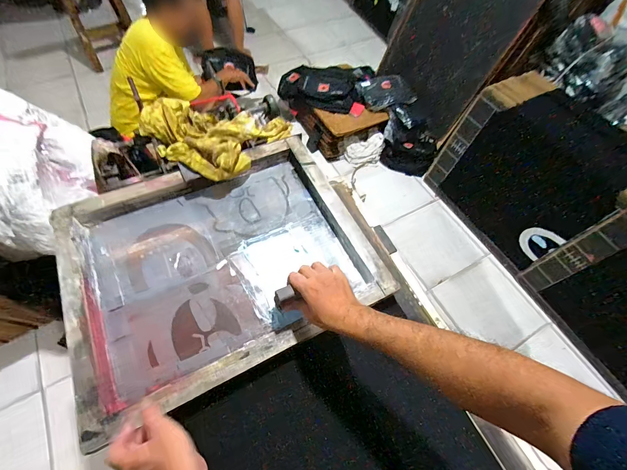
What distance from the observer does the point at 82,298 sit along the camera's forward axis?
0.543 metres

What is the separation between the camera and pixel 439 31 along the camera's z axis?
1.464 m

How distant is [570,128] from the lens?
1350 millimetres

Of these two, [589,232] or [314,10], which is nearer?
[589,232]

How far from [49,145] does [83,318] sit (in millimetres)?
675

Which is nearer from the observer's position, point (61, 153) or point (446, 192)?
point (61, 153)

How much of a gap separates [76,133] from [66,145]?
0.070 meters

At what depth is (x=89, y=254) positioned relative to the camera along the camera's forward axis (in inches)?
24.29

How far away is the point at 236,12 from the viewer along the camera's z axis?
71.05 inches

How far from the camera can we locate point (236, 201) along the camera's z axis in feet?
2.360

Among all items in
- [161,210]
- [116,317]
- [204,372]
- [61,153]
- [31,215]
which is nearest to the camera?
[204,372]

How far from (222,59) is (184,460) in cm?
172.2

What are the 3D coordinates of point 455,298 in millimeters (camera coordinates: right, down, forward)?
(688, 307, 1458)

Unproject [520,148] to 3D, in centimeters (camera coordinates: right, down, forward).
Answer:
(96.0, -40.2, 139.2)

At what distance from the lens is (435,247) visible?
158.4 centimetres

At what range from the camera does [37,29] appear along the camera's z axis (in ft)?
6.163

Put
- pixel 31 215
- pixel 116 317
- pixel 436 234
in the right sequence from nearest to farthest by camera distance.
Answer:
pixel 116 317 → pixel 31 215 → pixel 436 234

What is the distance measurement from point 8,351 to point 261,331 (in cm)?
142.9

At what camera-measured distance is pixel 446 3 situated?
1401mm

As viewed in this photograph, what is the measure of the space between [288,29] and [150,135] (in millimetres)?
2156

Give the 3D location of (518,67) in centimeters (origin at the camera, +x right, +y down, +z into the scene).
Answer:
(87.6, -71.4, 128.2)

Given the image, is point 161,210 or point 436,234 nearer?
point 161,210

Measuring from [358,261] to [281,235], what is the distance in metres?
0.183
